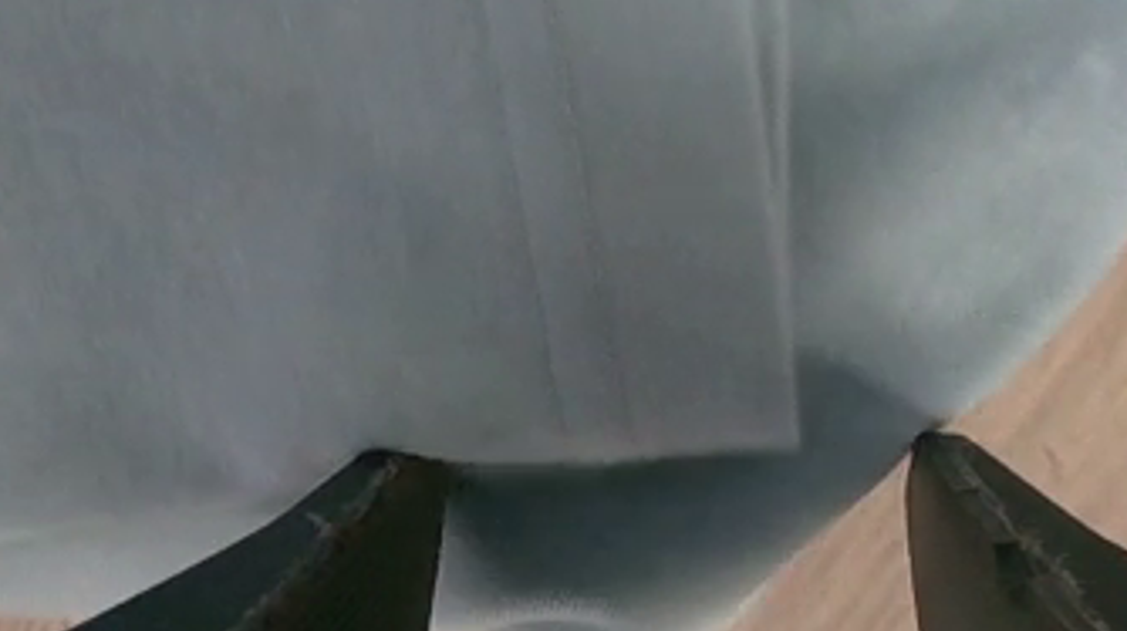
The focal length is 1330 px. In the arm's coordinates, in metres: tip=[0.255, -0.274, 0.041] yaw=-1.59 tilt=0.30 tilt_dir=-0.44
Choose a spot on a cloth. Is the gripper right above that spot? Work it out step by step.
Cloth: at (615, 588)
Where the gripper would land: (673, 379)
Error right in the image ≈ -0.007 m
Error up in the image ≈ -0.036 m
Image right, in the arm's axes = (cos(yaw), sin(yaw)) = (cos(-1.59), sin(-1.59)) = (-0.019, -1.000)
Image up, in the arm's axes = (-sin(yaw), cos(yaw)) = (1.000, -0.019)
Move = error right × image right + error up × image up = -0.007 × (-0.019, -1.000) + (-0.036) × (1.000, -0.019) = (-0.036, 0.008) m
New position = tip + move = (0.255, -0.274) + (-0.036, 0.008) = (0.219, -0.266) m
Distance to move = √((-0.036)² + 0.008²) = 0.037 m
Lined up (within 0.02 m)? 0.037 ≥ 0.02, so no
